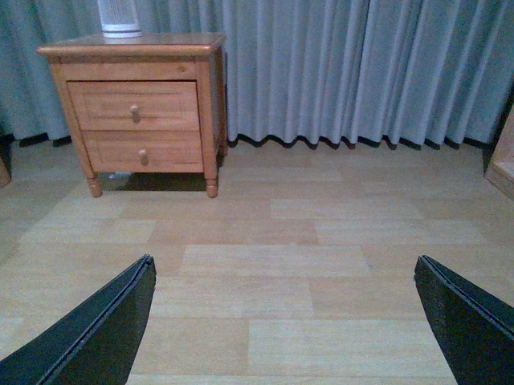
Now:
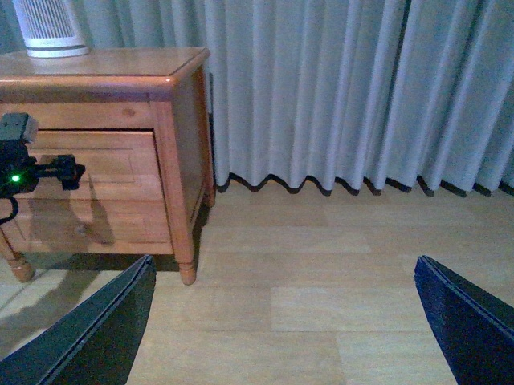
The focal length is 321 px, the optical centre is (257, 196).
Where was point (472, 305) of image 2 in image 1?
on the gripper
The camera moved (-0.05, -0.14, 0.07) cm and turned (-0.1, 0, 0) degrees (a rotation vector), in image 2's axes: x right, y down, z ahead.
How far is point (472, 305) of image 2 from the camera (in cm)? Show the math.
In image 1: it moves with the camera, so can't triangulate
Estimated depth ≈ 7.7 cm
